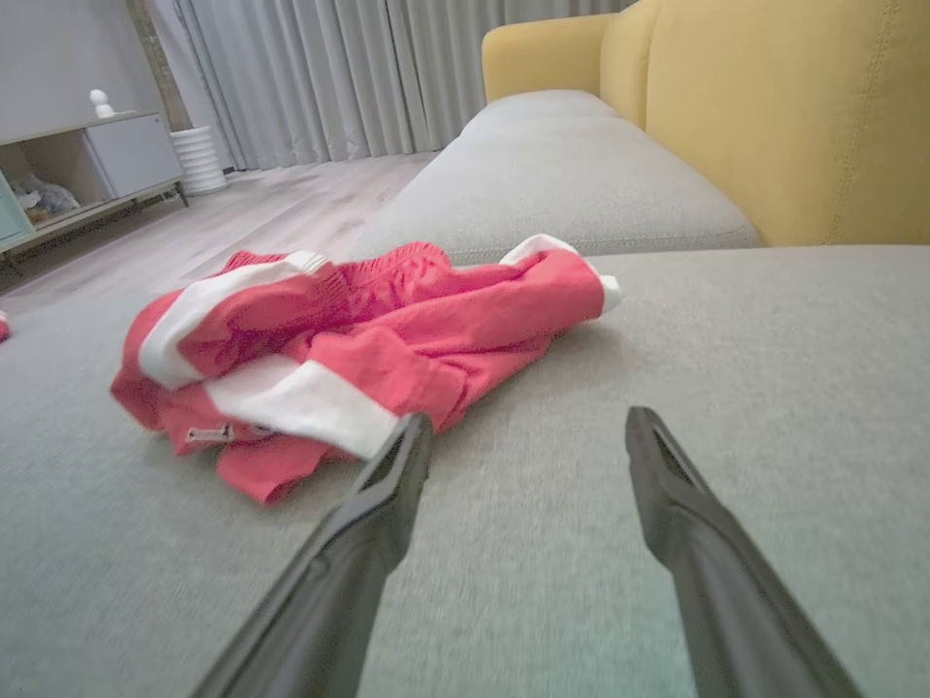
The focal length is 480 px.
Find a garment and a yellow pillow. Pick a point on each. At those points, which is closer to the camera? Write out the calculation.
Garment: pixel (307, 347), depth ≈ 22.5 cm
Yellow pillow: pixel (630, 32), depth ≈ 157.2 cm
Compare the depths: 22.5 < 157.2
Closer: garment
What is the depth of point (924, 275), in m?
0.34
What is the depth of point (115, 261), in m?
1.98
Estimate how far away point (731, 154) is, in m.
0.75
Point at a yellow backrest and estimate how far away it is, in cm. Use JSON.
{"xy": [888, 119], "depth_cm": 46.1}
